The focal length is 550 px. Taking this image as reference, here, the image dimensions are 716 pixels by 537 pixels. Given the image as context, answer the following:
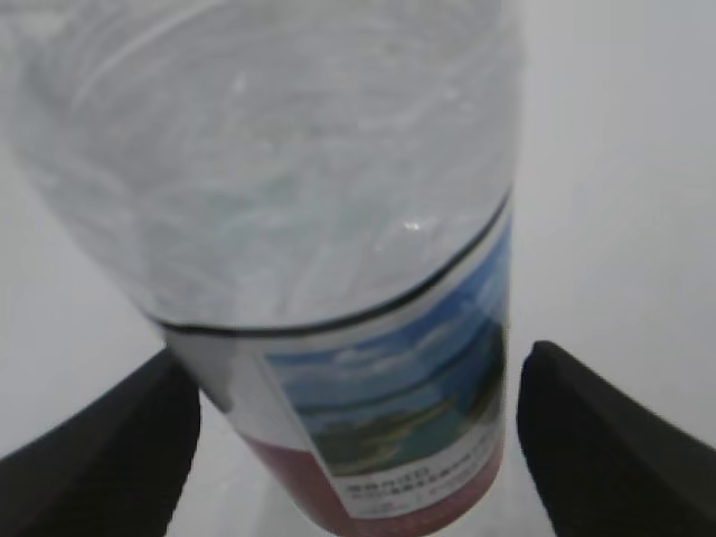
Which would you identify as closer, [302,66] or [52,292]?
[52,292]

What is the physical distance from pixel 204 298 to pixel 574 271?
14.8 cm

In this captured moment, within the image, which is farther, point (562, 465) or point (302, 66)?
point (302, 66)

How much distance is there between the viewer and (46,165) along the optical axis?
31.9 centimetres

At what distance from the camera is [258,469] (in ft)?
0.581

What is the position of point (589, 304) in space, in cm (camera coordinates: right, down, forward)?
(8.2, 2.0, 19.7)

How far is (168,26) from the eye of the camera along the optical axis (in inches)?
16.39

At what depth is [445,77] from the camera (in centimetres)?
31.2

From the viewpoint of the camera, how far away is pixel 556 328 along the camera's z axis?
193 millimetres

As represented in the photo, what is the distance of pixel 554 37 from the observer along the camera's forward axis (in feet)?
1.053

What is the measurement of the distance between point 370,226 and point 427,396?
0.163 metres

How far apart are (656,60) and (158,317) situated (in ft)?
0.904

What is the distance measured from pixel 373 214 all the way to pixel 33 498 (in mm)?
192

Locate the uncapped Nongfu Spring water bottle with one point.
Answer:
[335,224]

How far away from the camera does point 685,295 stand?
0.633 ft

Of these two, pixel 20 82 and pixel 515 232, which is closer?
pixel 515 232

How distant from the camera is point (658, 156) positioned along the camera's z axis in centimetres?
24.1

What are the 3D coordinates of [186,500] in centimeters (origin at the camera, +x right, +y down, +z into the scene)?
(-5.5, 8.0, 17.5)
